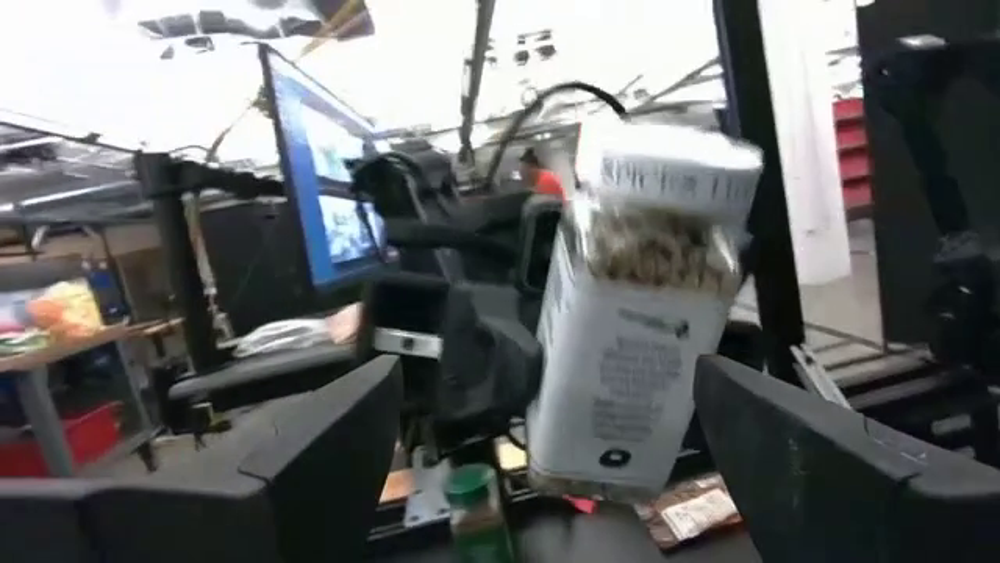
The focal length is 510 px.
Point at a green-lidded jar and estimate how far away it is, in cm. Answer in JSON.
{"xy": [480, 534], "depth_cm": 40.0}
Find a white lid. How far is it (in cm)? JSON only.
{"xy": [678, 166], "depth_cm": 14.2}
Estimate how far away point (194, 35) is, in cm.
363.6
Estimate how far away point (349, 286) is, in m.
0.991
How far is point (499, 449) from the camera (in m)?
0.594
